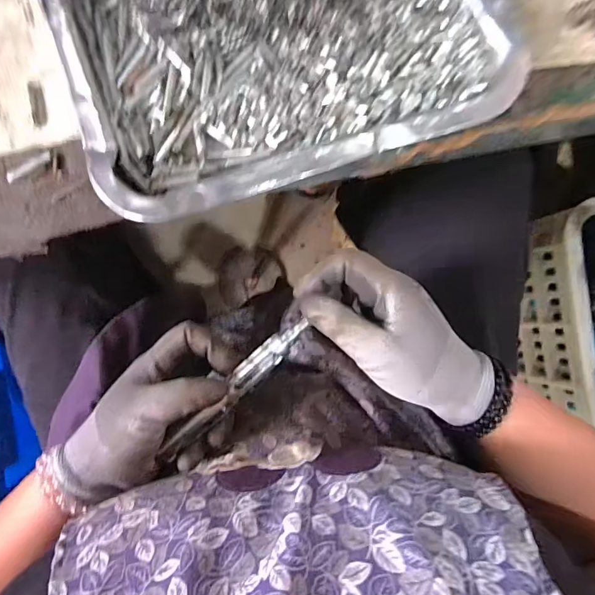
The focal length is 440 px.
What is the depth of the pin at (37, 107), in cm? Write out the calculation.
Opposite edges: (34, 81), (41, 127)
True size ≈ 2.9 cm
Apparent size = √((41 - 34)² + (127 - 81)²) = 47 px
Distance = focal length · true size / apparent size = 440 · 2.9 / 47 = 27.1 cm
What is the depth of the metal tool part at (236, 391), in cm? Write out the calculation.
Opposite edges: (158, 461), (305, 319)
True size ≈ 14.8 cm
Apparent size = √((305 - 158)² + (461 - 319)²) = 204 px
Distance = focal length · true size / apparent size = 440 · 14.8 / 204 = 31.9 cm
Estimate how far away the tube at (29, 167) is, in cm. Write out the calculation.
Opposite edges: (6, 179), (52, 154)
True size ≈ 3.3 cm
Apparent size = √((52 - 6)² + (179 - 154)²) = 52 px
Distance = focal length · true size / apparent size = 440 · 3.3 / 52 = 27.9 cm
